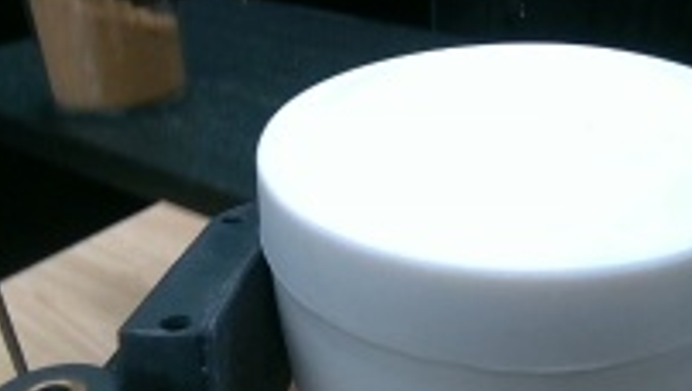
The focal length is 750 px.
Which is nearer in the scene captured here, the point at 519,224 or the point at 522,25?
the point at 519,224

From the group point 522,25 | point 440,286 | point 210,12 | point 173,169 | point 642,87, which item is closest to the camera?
point 440,286

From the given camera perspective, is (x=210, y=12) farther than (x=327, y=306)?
Yes

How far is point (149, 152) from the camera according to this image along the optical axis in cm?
27.9

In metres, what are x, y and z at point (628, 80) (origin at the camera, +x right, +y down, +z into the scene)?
(0.033, -0.013, 0.084)

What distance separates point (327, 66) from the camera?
0.368m

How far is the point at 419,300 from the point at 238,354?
0.080ft

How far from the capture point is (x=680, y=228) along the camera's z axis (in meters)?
0.059

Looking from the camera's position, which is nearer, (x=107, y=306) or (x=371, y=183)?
(x=371, y=183)

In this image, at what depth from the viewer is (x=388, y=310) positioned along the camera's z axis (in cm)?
6.3

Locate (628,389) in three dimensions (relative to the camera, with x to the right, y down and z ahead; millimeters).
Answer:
(24, 17, 61)

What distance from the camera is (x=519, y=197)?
0.065 metres

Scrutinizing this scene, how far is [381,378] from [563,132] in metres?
0.031

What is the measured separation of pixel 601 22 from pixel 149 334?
244.1 centimetres

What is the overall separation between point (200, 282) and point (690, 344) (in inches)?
1.88

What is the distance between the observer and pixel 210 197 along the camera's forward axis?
0.255 meters

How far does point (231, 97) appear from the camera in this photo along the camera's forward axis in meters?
0.331

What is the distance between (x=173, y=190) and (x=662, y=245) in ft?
0.739

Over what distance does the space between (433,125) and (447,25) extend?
69.03 inches

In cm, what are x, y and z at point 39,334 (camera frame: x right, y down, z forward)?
(-21.9, 10.1, 57.0)

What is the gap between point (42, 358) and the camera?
54.3 centimetres

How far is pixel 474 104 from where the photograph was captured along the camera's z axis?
0.268 feet

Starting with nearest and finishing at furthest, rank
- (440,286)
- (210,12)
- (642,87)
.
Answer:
1. (440,286)
2. (642,87)
3. (210,12)
